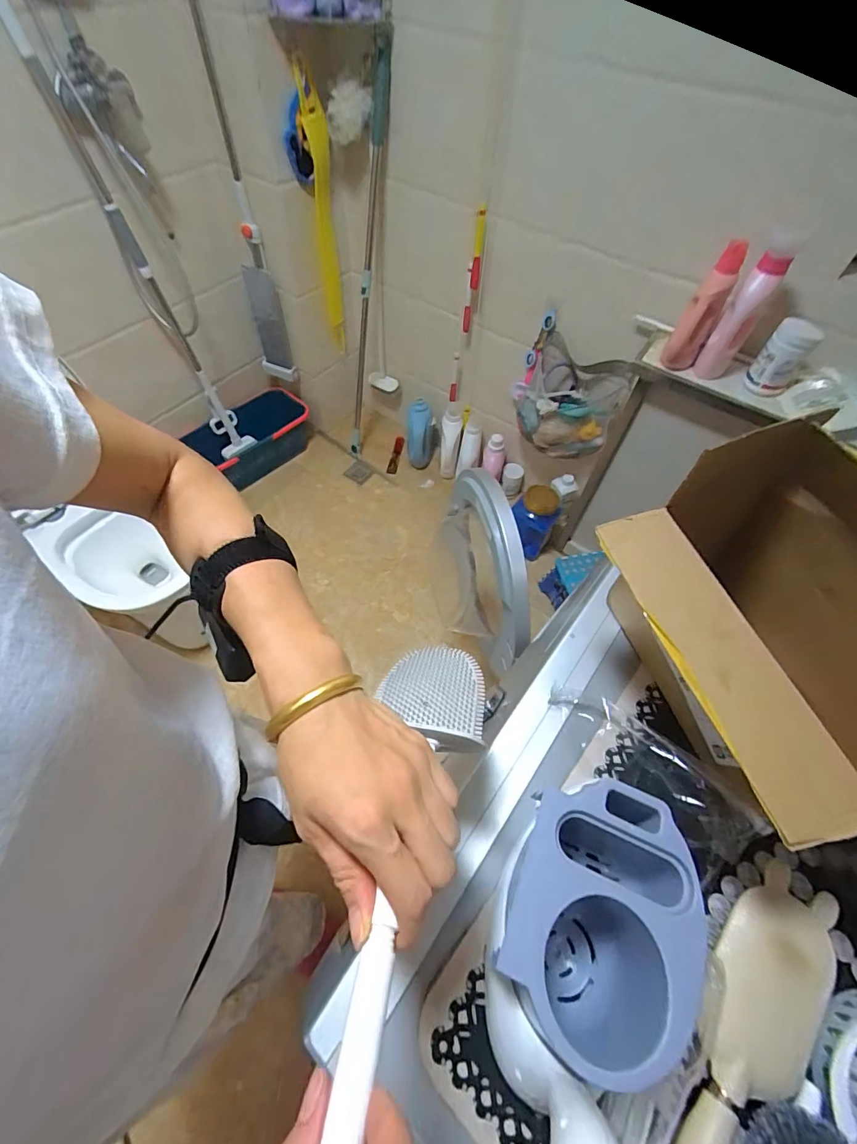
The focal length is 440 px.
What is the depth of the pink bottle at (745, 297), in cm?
91.9
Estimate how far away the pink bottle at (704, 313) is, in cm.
95.0
